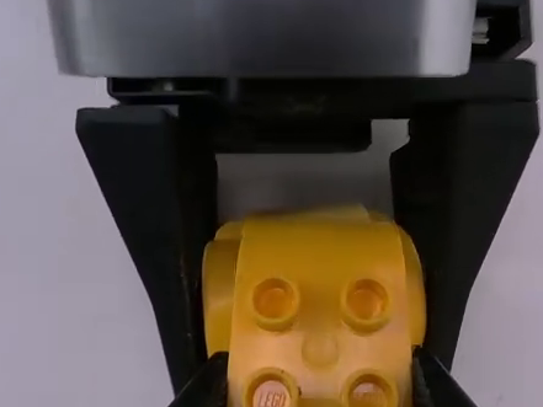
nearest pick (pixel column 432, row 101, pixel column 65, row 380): Pixel column 432, row 101
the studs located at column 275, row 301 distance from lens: 91 mm
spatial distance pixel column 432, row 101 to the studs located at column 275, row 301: 51 mm
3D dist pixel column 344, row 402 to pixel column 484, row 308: 80 mm
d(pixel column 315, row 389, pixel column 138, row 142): 57 mm
